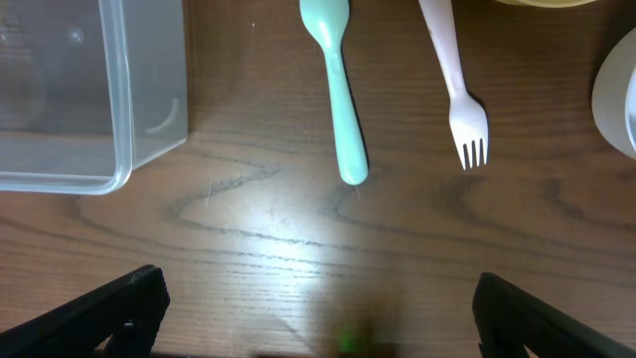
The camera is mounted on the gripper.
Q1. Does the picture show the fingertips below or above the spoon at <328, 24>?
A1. below

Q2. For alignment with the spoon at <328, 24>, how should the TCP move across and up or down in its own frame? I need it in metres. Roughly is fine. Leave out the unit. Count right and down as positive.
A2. [0.01, -0.08]

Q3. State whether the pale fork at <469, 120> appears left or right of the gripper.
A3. right

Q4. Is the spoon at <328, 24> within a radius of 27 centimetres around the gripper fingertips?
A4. yes

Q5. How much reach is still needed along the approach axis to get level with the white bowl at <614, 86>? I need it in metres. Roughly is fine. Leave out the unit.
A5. 0.13

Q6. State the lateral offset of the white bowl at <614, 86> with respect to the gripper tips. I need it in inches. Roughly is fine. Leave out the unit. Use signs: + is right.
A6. 7

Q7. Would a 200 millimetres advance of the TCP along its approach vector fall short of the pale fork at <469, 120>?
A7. no

